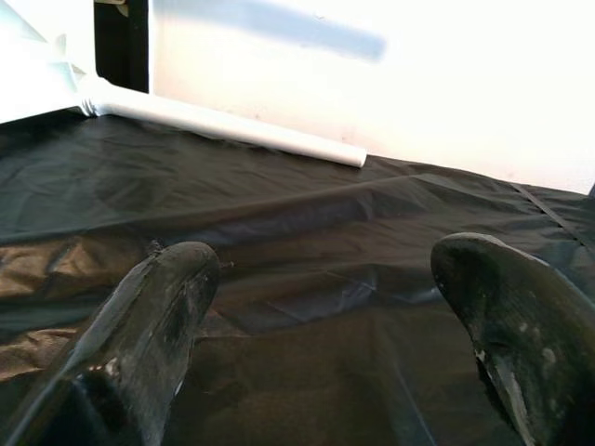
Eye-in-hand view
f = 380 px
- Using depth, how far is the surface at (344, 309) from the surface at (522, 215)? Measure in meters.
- Somewhere around 0.300 m.
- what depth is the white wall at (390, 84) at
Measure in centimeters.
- Close to 56.1 cm.
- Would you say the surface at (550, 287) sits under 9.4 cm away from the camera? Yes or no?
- Yes.
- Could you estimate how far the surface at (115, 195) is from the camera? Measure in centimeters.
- Around 29.5 cm.
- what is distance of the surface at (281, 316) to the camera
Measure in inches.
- It's about 7.9 in away.
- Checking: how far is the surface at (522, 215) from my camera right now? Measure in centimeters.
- 40.9 cm.
